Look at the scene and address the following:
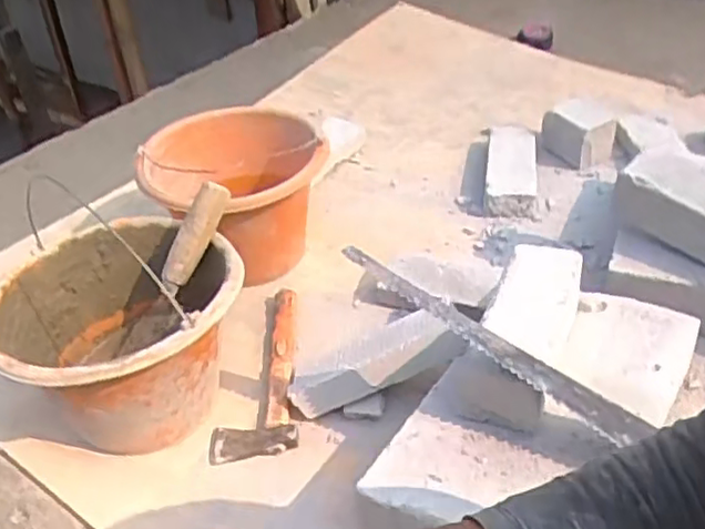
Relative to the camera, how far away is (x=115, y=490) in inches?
29.54

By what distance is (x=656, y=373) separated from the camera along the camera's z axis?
72.9cm

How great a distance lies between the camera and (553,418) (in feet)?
2.214

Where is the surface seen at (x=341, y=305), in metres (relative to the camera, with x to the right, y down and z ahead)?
(-0.014, 0.056, 0.989)

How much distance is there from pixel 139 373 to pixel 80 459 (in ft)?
0.549

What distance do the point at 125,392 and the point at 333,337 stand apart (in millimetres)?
283

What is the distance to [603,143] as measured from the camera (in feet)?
4.055

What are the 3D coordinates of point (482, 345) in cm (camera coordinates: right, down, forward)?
(11.3, 7.0, 62.7)

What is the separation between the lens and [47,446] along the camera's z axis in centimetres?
80.7

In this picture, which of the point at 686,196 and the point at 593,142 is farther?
the point at 593,142

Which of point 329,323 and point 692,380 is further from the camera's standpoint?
point 329,323

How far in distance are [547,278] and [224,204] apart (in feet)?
1.245

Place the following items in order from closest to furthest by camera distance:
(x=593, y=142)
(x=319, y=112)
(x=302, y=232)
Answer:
(x=302, y=232) < (x=593, y=142) < (x=319, y=112)

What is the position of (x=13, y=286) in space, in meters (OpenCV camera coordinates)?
(-0.364, 0.024, 0.798)

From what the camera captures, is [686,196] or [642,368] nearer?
[642,368]

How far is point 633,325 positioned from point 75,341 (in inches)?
24.94

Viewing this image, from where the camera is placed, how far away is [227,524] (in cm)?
72.2

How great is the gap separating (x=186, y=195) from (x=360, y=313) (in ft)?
0.887

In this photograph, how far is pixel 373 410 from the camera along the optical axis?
2.619 ft

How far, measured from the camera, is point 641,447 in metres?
0.370

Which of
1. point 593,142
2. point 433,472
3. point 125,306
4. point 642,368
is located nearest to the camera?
point 433,472

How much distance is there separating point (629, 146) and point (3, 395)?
3.413 feet

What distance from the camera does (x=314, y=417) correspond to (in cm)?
80.5
